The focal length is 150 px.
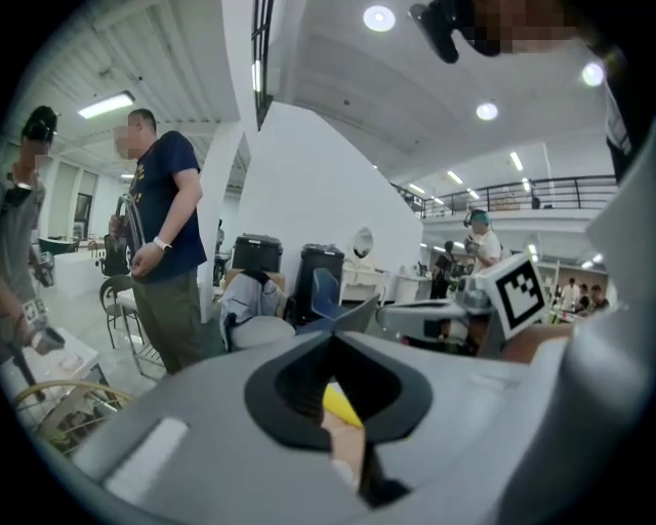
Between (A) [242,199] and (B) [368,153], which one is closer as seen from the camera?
(A) [242,199]

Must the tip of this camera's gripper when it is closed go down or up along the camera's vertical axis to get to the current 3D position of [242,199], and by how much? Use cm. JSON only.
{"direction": "up", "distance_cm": 90.8}

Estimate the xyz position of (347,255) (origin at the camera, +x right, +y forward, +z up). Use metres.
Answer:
(0.357, 2.765, -0.015)

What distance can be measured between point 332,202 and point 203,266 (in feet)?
6.938

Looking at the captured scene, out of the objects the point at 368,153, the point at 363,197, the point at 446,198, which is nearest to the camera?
the point at 363,197

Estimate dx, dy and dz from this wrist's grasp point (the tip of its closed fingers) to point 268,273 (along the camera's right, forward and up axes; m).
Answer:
(-0.655, 1.477, -0.144)

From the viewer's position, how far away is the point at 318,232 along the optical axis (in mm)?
2540

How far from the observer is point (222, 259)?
2608 mm

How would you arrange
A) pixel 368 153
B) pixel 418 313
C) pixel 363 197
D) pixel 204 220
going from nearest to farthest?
pixel 418 313
pixel 204 220
pixel 363 197
pixel 368 153

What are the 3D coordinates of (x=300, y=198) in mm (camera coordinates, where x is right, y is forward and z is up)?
(-444, 2397, 919)

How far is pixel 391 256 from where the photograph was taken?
122.53 inches

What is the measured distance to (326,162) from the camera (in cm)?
248.7

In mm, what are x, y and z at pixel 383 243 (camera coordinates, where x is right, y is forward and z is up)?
(1132, 3029, 234)

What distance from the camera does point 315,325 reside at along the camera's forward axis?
114.7cm

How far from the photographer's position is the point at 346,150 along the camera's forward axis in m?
2.598

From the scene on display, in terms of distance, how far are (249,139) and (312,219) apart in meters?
1.544

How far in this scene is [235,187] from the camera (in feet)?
13.295

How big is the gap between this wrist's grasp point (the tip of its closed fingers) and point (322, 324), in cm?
119.3

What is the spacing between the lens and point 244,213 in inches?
84.49

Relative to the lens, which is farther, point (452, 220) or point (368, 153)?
point (368, 153)

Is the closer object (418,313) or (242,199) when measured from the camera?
(418,313)

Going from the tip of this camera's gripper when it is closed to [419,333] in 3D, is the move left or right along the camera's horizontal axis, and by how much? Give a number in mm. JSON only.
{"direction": "right", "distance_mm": 99}

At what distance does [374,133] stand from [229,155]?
561.0cm

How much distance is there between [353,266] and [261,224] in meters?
1.659

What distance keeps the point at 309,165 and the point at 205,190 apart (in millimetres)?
1695

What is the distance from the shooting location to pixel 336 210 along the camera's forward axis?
8.625 feet

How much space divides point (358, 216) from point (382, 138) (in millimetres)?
4563
